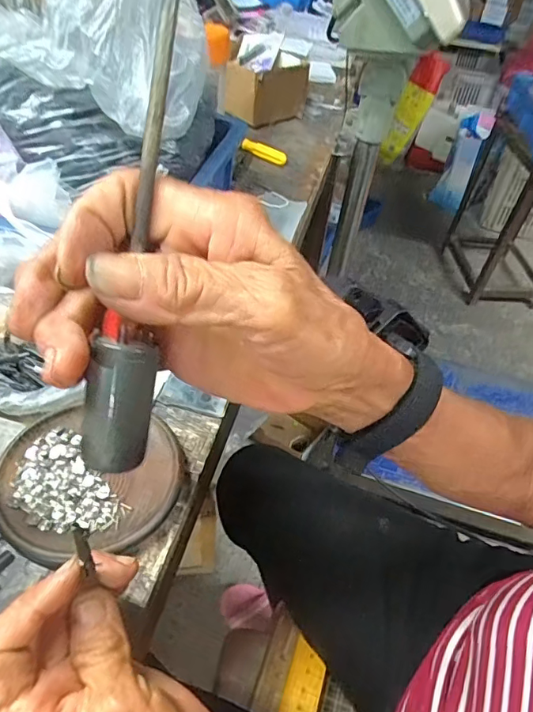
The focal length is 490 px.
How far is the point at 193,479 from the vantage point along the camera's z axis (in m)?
0.33

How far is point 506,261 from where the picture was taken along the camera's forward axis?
66.60 inches

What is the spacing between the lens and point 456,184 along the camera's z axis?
200.9cm

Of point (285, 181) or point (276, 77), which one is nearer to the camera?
point (285, 181)

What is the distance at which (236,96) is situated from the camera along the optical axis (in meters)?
0.70

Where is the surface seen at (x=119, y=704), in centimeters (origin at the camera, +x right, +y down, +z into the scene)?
(-5.4, 12.9, 17.3)

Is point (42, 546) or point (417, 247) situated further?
point (417, 247)

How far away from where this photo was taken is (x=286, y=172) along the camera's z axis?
0.66 metres

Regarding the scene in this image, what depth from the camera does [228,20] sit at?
3.676ft

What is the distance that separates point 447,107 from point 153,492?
7.477 feet

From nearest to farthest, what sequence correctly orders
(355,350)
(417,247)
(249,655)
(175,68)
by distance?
(355,350)
(175,68)
(249,655)
(417,247)

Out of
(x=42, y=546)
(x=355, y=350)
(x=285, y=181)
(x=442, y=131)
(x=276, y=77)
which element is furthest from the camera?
(x=442, y=131)

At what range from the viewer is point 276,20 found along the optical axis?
3.615 feet

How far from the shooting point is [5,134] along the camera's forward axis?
40.5 centimetres

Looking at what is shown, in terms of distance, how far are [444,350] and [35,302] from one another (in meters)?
1.38

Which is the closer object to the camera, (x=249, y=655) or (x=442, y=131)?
(x=249, y=655)

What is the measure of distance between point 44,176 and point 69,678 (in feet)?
1.16

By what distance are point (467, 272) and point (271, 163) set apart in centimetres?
124.7

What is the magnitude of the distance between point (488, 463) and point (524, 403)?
3.189 ft

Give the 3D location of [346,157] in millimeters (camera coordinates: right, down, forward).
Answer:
(116, -284, 726)

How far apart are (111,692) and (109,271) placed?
0.15m

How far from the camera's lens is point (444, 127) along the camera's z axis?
2.15 m

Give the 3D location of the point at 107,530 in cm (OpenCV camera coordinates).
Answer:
(-9.6, 10.6, 28.9)
